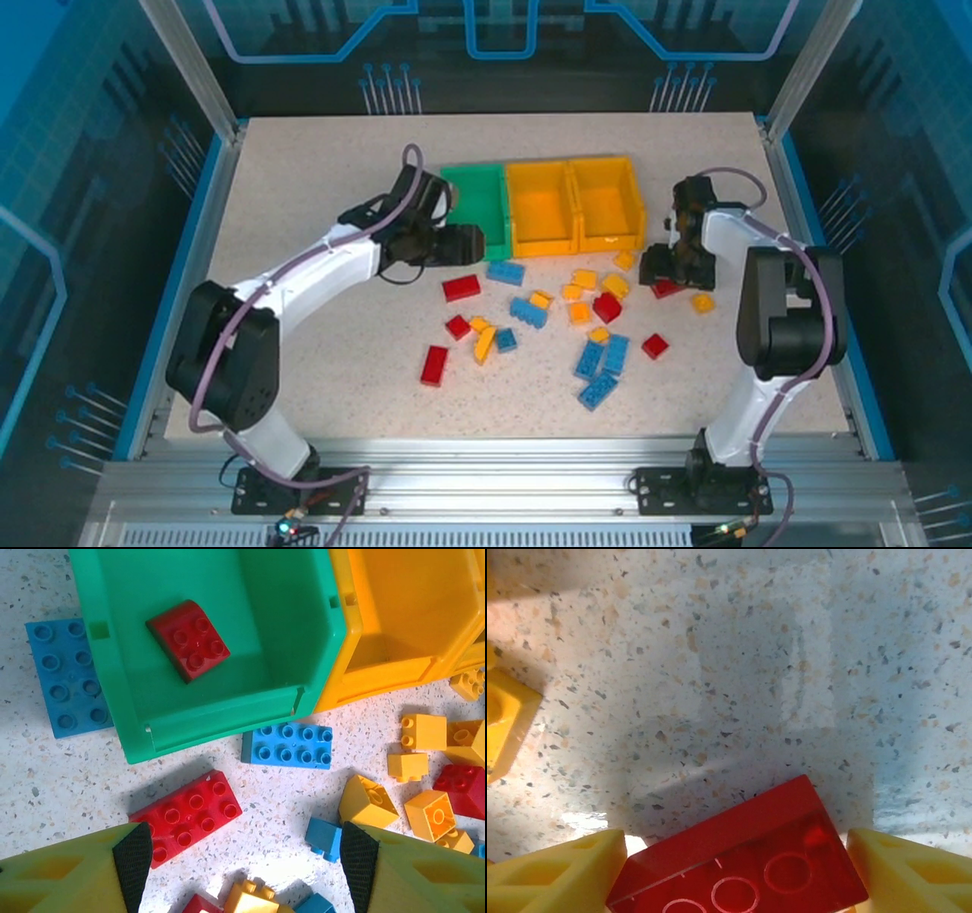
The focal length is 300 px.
Q: Determine how far the end effector tips are from the green bin at pixel [303, 640]. Answer in m.
A: About 0.124 meters
